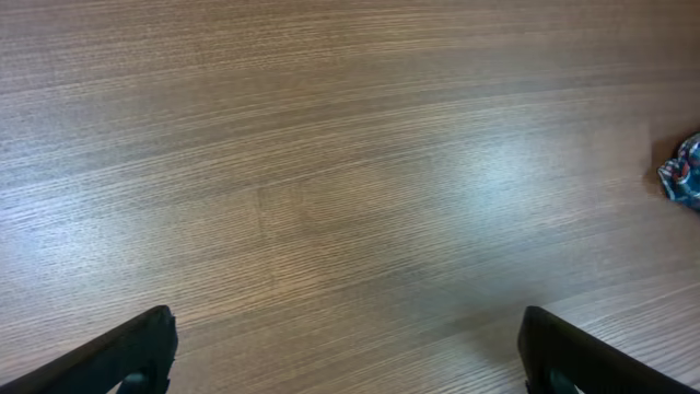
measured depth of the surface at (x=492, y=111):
37.3 cm
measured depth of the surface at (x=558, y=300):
39.3 cm
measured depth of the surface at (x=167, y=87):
28.7 cm
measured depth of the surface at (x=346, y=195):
32.7 cm
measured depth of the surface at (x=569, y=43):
40.4 cm
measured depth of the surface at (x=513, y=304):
37.6 cm
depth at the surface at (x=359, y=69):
33.3 cm
